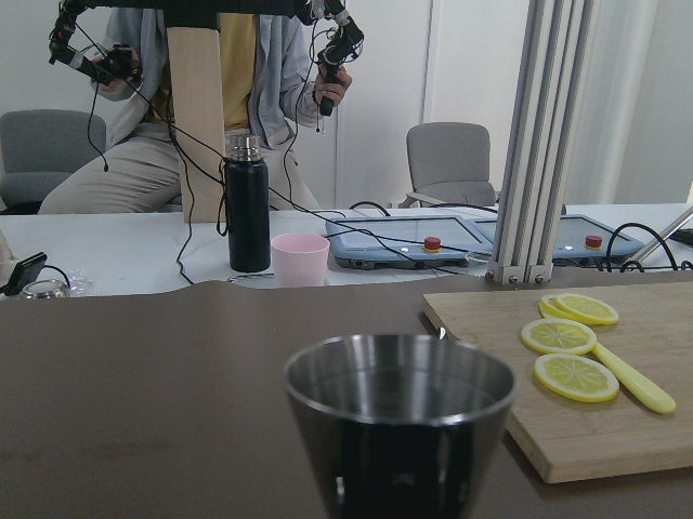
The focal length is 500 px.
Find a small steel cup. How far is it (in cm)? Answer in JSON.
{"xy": [397, 433], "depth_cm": 16.6}
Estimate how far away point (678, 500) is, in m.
0.296
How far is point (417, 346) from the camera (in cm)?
22.8
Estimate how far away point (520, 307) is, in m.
0.492
